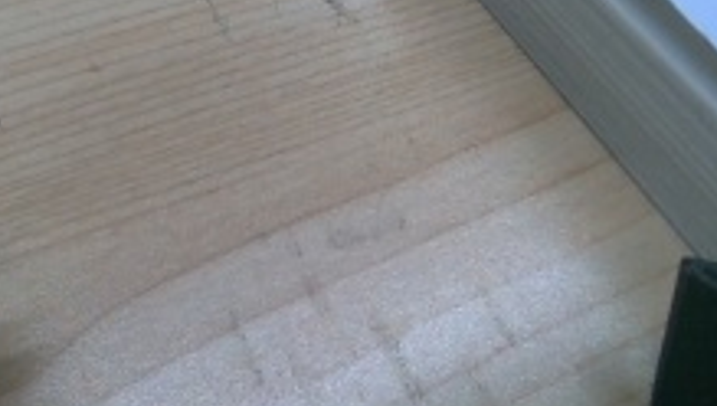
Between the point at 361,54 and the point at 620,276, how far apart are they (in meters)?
0.06

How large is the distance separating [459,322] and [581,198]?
0.03 m

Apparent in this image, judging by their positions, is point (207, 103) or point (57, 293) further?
point (207, 103)

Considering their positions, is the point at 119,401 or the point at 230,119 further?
the point at 230,119

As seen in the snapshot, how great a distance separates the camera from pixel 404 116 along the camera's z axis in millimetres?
122

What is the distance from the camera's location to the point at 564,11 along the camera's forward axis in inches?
4.71

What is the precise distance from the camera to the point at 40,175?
106 millimetres

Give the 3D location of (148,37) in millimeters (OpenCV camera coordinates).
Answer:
(-37, -29, 122)

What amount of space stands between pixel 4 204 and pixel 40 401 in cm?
3.2

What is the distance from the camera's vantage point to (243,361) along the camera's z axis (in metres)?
0.10

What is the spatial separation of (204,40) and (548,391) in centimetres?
7.9

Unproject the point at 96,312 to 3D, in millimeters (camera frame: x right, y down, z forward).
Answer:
(-38, 16, 97)

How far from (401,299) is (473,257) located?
1.3 centimetres

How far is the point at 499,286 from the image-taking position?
109 mm

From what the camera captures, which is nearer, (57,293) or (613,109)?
(57,293)

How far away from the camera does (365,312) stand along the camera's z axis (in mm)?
103

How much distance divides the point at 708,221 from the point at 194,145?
3.02 inches

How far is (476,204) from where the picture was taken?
11.5cm

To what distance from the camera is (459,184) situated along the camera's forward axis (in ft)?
0.38

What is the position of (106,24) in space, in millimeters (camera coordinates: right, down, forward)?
(-45, -32, 122)

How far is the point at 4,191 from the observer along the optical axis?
0.341ft
